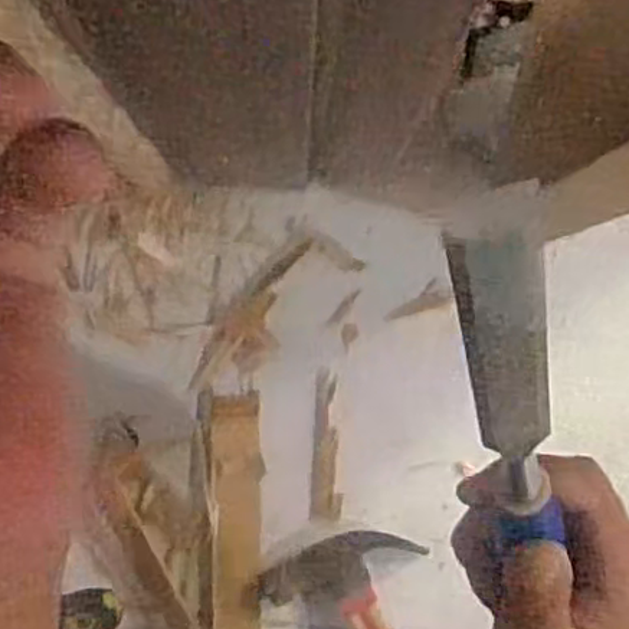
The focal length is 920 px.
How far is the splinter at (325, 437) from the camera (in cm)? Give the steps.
Opposite edges: (325, 370), (324, 520)
True span ≈ 9.7 cm
Span in pixels = √((325 − 324)² + (520 − 370)²) = 150 px
Depth = focal length × true span ÷ span in pixels = 920 × 9.7 ÷ 150 = 59.5 cm
